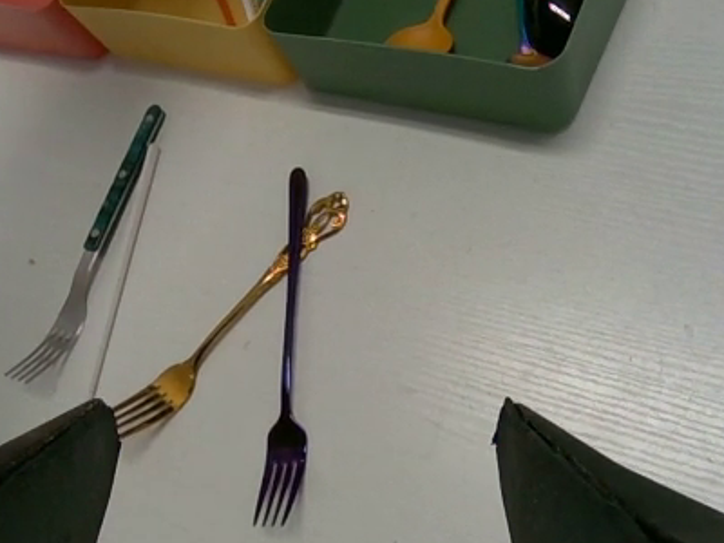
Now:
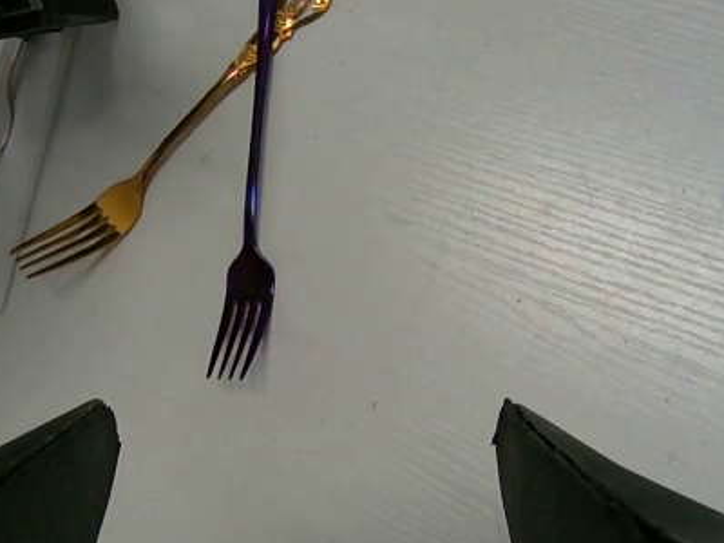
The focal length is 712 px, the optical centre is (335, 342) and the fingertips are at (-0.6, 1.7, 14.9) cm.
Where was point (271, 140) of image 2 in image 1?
[301, 328]
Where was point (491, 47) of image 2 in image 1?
[472, 253]
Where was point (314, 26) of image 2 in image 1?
[333, 239]
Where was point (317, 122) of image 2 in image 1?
[338, 313]
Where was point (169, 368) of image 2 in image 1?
[218, 520]
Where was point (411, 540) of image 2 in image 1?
out of view
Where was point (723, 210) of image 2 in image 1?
[662, 373]
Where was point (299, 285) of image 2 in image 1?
[328, 445]
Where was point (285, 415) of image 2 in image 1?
out of view
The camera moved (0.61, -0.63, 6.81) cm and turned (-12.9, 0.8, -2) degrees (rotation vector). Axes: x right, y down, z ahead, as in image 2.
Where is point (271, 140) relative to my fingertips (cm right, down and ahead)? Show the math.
Match in image 1: (301, 328)
Lens distortion: small
Without the rotation = (301, 328) rotated by (12.9, -0.8, 2) degrees = (293, 163)
Parallax in y = 163 - 140 = 23 px
Pixels from centre = 163 - 342 = -179 px
Depth = (focal length * move down - pixels from centre * move ahead) / parallax = (712 * (-0.63) - (-179) * 6.81) / 23 = (-448.56 - (-1218.99)) / 23 = 770.43 / 23 = 33.5 cm
Right of the camera = (x - centre x) * depth / focal length = (271 - 335) * 33.5 / 712 = -3.0 cm
Down from the camera = (y - centre y) * depth / focal length = (140 - 342) * 33.5 / 712 = -9.5 cm
From the fingertips = (right, down, depth) - fingertips = (-3.0, -9.5, 33.5) - (-0.6, 1.7, 14.9) = (-2.4, -11.2, 18.6) cm
Between the fingers? no
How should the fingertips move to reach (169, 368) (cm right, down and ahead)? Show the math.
Match in image 1: (218, 520)
Lens distortion: small
Without the rotation = (218, 520) rotated by (12.9, -0.8, 2) degrees = (208, 352)
Parallax in x = 208 - 169 = 39 px
Pixels from centre = 208 - 335 = -127 px
Depth = (focal length * move right - pixels from centre * move ahead) / parallax = (712 * 0.61 - (-127) * 6.81) / 39 = (434.32 - (-864.87)) / 39 = 1299.19 / 39 = 33.3 cm
Right of the camera = (x - centre x) * depth / focal length = (169 - 335) * 33.3 / 712 = -7.8 cm
Down from the camera = (y - centre y) * depth / focal length = (368 - 342) * 33.3 / 712 = 1.2 cm
From the fingertips = (right, down, depth) - fingertips = (-7.8, 1.2, 33.3) - (-0.6, 1.7, 14.9) = (-7.2, -0.5, 18.4) cm
Between the fingers? no
